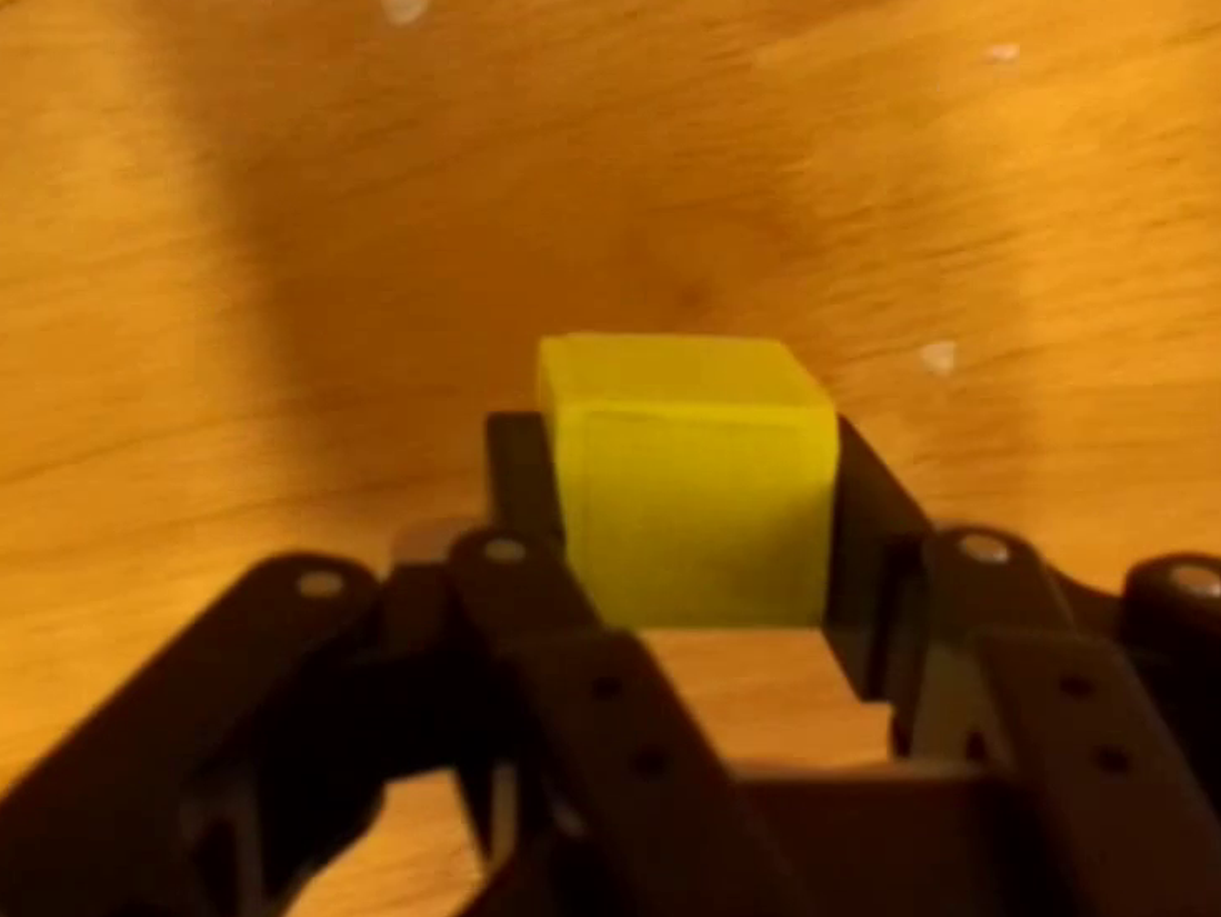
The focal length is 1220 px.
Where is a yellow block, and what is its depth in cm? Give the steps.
Location: (701, 515)
Opposite edges: (556, 481), (835, 481)
Span in the image = 835 - 556 = 279 px
Real span ≈ 3.4 cm
Distance from the camera = focal length × real span / span in the image = 1220 × 3.4 / 279 = 14.9 cm
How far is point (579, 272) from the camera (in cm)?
23.7
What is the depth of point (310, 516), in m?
0.25
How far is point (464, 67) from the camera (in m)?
0.23
